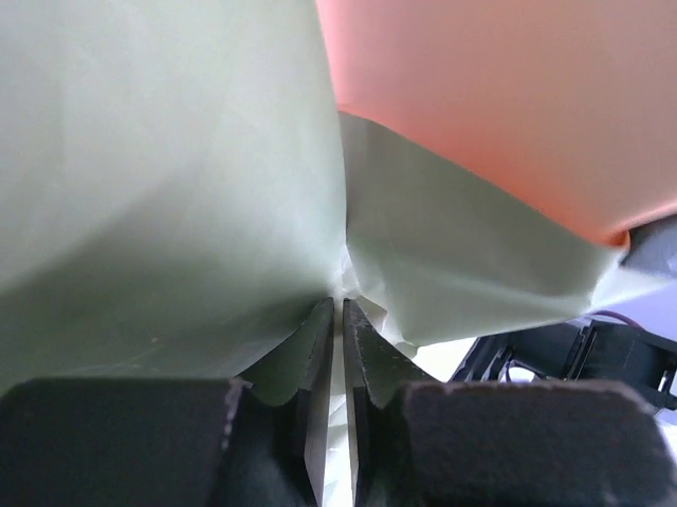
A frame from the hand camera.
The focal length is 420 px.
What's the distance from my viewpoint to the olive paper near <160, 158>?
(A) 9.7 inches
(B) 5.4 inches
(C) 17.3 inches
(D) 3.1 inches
(D) 3.1 inches
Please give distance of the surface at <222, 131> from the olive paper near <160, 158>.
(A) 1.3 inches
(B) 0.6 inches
(B) 0.6 inches
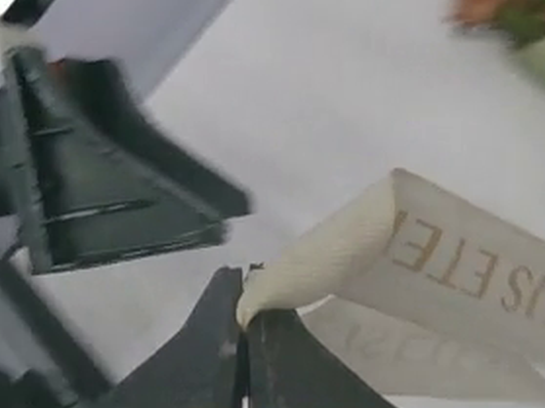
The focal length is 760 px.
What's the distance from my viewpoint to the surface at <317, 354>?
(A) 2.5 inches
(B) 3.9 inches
(B) 3.9 inches
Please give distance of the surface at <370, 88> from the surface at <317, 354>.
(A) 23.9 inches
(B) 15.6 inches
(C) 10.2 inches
(A) 23.9 inches
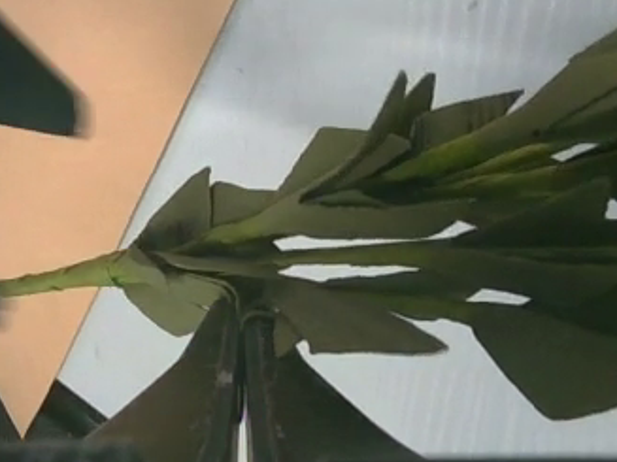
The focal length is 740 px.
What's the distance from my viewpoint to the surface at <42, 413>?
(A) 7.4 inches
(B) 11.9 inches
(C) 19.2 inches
(C) 19.2 inches
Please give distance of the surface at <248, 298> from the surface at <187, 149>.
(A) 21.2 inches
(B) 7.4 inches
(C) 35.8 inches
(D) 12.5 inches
(B) 7.4 inches
